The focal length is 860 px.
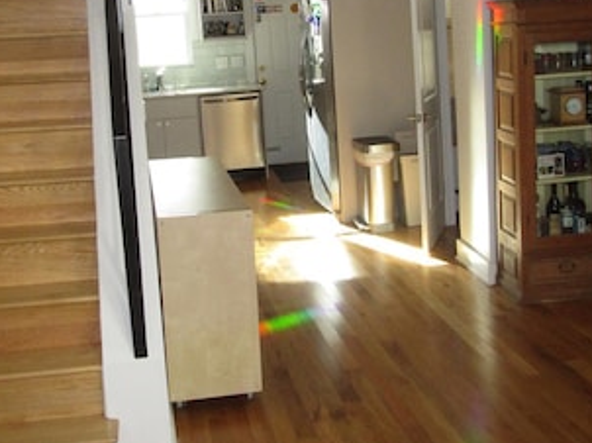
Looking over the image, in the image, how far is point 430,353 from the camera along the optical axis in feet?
13.5

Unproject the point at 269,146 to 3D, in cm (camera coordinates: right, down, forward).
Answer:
(-27, -78, 882)

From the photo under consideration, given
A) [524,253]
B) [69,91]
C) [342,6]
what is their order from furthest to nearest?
1. [342,6]
2. [524,253]
3. [69,91]

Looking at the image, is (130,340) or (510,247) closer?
(130,340)

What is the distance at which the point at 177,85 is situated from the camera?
8735mm

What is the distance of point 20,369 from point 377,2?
4.11 m

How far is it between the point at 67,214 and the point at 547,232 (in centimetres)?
253

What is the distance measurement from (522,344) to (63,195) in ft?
7.27

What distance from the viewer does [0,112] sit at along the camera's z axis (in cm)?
377

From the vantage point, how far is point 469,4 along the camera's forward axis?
4857 millimetres

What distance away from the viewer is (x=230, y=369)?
146 inches

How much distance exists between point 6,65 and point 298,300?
206 centimetres

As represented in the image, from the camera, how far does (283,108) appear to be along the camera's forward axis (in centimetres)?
881

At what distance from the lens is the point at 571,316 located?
14.6 ft

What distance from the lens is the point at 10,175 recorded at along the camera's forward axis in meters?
3.64

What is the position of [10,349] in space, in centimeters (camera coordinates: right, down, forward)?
(-108, 48, 332)

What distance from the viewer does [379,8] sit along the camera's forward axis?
6.30 metres

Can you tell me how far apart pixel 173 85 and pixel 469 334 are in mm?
5270

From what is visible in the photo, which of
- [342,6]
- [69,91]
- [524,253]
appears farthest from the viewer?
[342,6]

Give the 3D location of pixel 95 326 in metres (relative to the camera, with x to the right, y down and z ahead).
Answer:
(-0.77, 0.39, 3.36)

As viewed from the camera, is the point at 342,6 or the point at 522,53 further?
the point at 342,6

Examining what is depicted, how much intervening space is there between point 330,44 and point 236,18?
257 cm

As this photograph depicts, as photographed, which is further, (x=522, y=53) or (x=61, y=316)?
(x=522, y=53)
